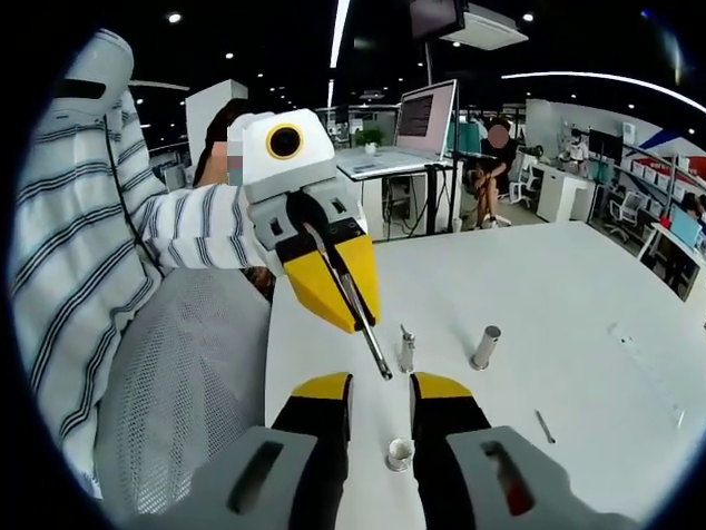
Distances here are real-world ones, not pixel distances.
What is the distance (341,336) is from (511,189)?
7.882 ft

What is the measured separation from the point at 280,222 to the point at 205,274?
23.8 cm

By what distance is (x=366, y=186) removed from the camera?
1.919 meters

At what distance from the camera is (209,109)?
2.406 meters

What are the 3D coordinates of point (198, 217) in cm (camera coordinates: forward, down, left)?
(23.4, -5.7, 18.4)

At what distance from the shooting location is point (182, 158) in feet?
9.728

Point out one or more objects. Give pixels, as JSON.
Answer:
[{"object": "cotter pin", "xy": [373, 344]}]

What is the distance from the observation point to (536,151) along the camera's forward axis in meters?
2.835

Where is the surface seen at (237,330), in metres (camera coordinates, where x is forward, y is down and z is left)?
(0.318, 0.097, 0.176)

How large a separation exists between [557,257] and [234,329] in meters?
0.724

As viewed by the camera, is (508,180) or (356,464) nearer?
(356,464)

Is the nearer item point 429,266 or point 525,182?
point 429,266

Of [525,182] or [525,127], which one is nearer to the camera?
[525,182]

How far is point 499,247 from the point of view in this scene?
503mm

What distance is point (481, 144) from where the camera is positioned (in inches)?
55.26

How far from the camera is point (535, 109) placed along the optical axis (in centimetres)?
337.7

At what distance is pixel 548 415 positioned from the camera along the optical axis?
0.162m

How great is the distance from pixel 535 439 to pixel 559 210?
346.2 centimetres
